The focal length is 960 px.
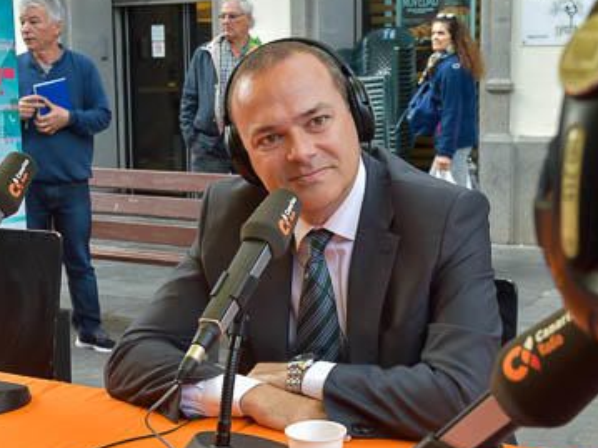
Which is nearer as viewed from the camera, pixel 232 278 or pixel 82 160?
pixel 232 278

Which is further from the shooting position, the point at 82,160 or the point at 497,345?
the point at 82,160

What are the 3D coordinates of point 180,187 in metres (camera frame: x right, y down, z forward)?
(-0.76, -0.24, 6.27)

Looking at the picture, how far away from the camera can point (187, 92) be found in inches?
270

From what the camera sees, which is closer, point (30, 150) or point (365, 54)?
point (30, 150)

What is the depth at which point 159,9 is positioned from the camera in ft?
33.4

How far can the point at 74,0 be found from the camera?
32.1ft

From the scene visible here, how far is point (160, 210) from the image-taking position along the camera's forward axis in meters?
6.16

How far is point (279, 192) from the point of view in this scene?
5.63 feet

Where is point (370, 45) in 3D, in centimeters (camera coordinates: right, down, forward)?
(65, -162, 879)

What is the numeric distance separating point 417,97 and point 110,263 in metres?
2.84

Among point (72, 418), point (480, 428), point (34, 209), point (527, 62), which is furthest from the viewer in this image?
point (527, 62)

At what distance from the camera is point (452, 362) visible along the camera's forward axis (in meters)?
2.04

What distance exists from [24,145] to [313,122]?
358 cm

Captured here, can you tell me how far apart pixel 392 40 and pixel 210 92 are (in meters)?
2.57

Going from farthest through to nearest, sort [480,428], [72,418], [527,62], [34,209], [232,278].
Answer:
1. [527,62]
2. [34,209]
3. [72,418]
4. [232,278]
5. [480,428]

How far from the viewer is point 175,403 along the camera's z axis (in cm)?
208

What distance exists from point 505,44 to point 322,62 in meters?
5.70

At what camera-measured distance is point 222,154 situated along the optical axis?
269 inches

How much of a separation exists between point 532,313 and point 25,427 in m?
3.97

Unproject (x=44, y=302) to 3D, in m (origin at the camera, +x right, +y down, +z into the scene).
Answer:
(-0.82, 0.25, 3.13)

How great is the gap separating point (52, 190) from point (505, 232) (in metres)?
3.94

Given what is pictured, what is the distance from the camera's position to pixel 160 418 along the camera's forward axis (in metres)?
2.11
